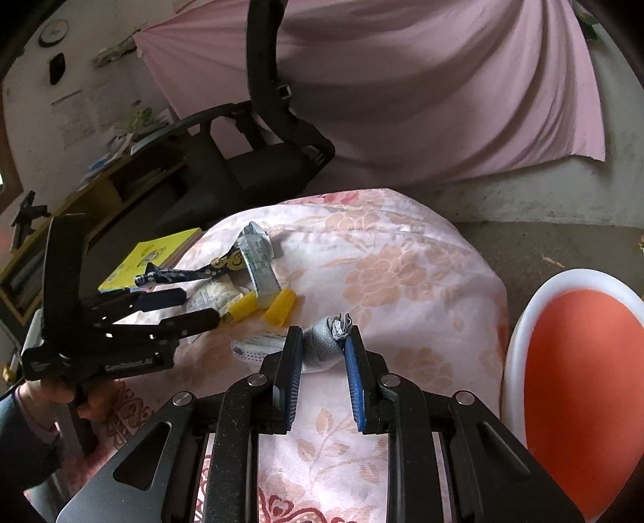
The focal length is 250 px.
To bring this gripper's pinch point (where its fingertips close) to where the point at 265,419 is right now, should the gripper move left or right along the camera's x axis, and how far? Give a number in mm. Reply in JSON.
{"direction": "left", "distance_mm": 18}

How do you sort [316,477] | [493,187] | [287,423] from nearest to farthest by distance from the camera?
[287,423], [316,477], [493,187]

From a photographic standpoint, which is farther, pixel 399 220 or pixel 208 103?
pixel 208 103

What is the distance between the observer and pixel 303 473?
0.092m

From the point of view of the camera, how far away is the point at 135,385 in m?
0.155

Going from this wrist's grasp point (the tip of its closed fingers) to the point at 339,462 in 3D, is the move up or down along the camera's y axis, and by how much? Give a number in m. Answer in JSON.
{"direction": "down", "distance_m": 0.058}

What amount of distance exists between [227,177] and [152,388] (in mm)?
408

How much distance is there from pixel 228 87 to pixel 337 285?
97.4 cm

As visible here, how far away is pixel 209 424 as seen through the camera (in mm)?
64

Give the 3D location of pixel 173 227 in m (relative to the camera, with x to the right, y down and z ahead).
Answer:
(-0.359, -0.100, 0.529)

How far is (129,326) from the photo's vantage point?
0.134 metres

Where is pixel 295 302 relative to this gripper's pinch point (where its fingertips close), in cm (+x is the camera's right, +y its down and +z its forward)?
(-2.0, -0.9, 6.8)

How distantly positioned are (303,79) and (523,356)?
37.36 inches

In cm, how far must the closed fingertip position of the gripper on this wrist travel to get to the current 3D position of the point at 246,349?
4.3

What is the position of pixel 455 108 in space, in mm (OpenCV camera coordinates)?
(487, -572, 649)

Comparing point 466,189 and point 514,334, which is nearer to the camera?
point 514,334

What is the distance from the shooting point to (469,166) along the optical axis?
77.7cm

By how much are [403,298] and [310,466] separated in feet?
0.396

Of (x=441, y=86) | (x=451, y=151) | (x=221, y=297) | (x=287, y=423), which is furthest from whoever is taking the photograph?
(x=451, y=151)

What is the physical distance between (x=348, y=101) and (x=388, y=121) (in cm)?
16.0

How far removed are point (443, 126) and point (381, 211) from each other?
0.770 m

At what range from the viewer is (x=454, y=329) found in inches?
5.47

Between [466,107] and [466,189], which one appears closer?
[466,107]

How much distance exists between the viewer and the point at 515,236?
859 millimetres

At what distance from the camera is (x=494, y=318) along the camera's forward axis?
15.6cm

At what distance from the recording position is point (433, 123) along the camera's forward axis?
714 mm

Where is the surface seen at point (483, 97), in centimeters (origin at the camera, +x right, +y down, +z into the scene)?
(58.8, -61.3, 57.8)
